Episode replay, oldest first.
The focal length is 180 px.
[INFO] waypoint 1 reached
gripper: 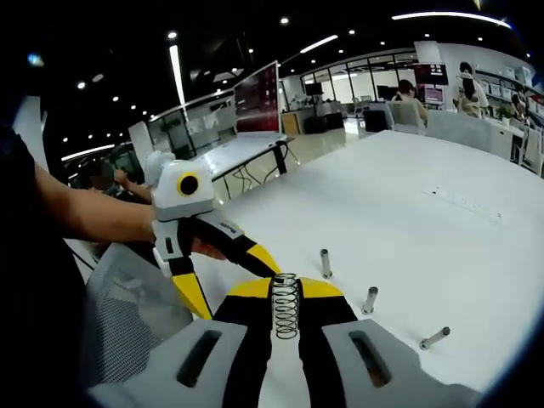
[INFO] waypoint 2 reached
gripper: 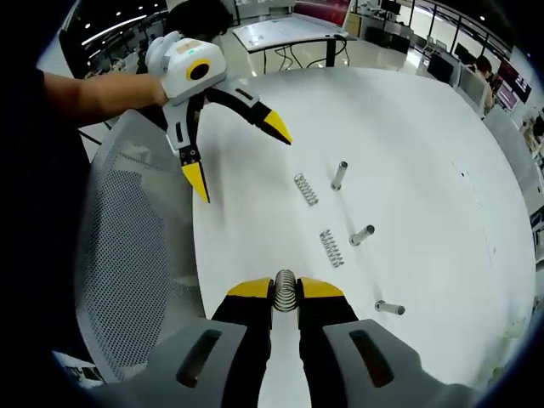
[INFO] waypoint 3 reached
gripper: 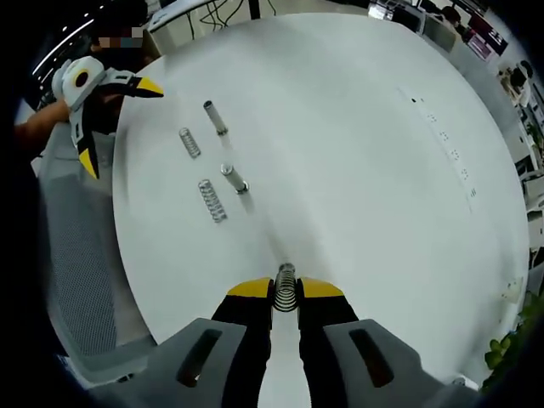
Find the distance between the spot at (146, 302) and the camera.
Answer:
roughly 17.1 cm
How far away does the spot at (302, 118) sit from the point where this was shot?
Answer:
roughly 22.6 cm
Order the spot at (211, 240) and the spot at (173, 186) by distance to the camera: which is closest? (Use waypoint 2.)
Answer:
the spot at (211, 240)
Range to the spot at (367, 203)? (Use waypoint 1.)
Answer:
roughly 39.3 cm
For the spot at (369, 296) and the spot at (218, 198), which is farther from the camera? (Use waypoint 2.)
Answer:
the spot at (218, 198)
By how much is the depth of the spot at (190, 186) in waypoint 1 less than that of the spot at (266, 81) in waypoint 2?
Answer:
25.4 cm
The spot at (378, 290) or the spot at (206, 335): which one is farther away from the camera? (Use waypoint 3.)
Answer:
the spot at (378, 290)
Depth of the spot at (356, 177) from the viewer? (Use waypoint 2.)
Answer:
roughly 27.8 cm
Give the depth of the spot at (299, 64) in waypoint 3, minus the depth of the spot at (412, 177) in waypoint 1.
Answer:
-17.2 cm
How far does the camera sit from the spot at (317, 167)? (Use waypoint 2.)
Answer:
roughly 29.1 cm
